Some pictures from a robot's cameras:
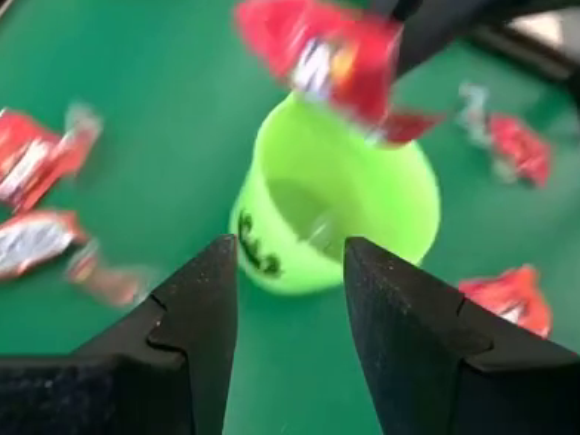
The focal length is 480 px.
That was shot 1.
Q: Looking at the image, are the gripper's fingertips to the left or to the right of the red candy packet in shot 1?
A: right
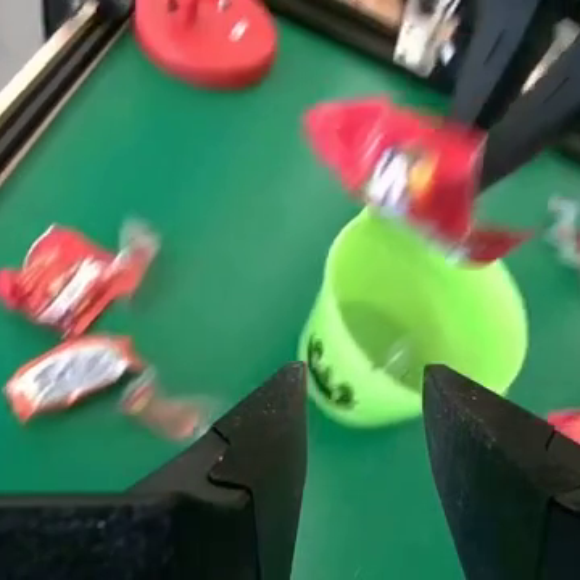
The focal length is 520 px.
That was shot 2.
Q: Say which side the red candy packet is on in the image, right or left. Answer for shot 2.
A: left
